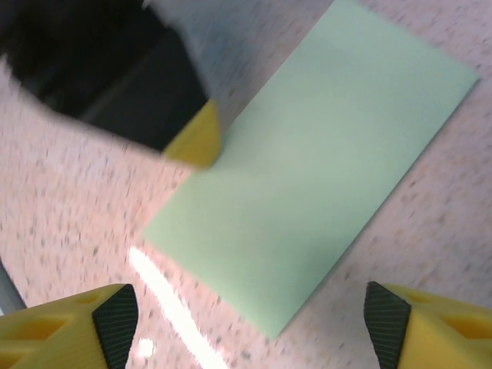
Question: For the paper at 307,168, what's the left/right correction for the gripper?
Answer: right: 1.4 in

